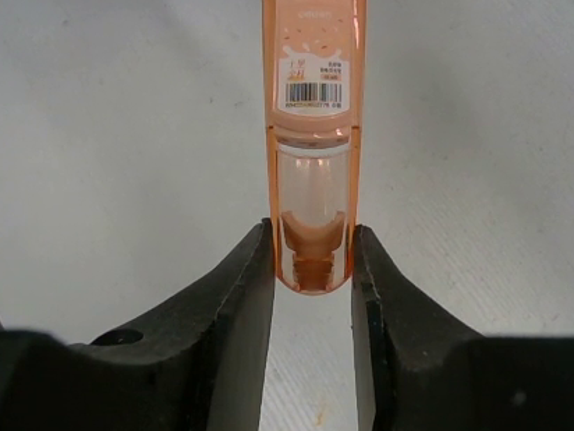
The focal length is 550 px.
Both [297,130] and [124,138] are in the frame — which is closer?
[297,130]

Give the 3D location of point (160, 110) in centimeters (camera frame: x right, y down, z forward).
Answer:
(-8.4, -7.0, 37.1)

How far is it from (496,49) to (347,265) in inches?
10.10

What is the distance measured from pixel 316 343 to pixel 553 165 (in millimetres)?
181

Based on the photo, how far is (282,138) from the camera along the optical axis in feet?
0.43

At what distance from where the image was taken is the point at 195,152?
362mm

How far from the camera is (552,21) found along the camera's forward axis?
33.1cm

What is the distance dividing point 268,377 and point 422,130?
0.18 meters

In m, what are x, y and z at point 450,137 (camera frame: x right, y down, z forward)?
(0.103, -0.049, 0.334)

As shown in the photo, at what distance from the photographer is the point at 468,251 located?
323 mm

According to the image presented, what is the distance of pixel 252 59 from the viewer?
1.195ft

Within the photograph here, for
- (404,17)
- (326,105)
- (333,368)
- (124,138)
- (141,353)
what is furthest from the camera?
(124,138)

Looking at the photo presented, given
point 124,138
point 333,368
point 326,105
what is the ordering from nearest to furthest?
point 326,105
point 333,368
point 124,138

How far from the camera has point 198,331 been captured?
8.1 centimetres

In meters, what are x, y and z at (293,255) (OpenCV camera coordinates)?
(0.002, 0.010, 0.140)

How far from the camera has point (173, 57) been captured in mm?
375

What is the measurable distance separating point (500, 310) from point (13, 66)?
14.44 inches

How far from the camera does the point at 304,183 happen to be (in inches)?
5.25

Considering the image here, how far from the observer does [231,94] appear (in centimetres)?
36.3

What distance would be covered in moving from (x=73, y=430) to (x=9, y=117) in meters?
0.40

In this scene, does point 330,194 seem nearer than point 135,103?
Yes

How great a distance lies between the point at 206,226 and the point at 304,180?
228 millimetres
